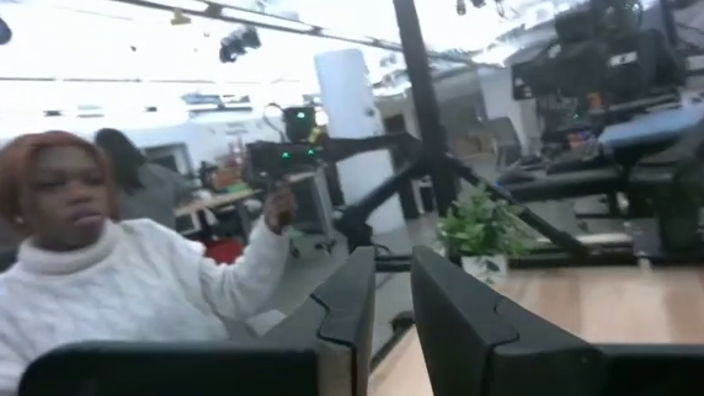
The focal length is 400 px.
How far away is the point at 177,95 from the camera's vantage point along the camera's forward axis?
4.48 m

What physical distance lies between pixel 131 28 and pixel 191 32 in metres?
0.60

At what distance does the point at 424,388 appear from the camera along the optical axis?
1.511ft

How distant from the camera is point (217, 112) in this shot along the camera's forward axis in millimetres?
4706

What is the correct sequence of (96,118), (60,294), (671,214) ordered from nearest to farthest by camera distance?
(671,214), (60,294), (96,118)

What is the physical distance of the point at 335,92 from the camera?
3.66 meters

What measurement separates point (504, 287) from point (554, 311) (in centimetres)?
11.0

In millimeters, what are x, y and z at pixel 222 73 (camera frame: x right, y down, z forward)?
(-1512, -1455, 4660)

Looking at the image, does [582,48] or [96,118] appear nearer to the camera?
[582,48]

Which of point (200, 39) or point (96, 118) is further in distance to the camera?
point (200, 39)

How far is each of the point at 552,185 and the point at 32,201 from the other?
1229 mm

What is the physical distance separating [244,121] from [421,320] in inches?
197.74

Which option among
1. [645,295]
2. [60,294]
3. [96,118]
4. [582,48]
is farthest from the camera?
[96,118]

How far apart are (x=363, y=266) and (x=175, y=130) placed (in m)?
4.88

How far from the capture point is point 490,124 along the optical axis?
4.29m

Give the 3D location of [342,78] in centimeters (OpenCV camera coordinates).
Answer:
(-8.5, -109.4, 365.5)

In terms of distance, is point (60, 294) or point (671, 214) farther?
point (60, 294)

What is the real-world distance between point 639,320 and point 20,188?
0.94 m

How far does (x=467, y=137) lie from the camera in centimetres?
437.5

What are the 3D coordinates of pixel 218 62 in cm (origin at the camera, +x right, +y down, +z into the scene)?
(-153.9, -156.8, 460.9)

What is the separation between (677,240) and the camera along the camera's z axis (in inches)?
24.03

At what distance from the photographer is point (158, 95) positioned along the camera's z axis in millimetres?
4383

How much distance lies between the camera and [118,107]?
4187mm
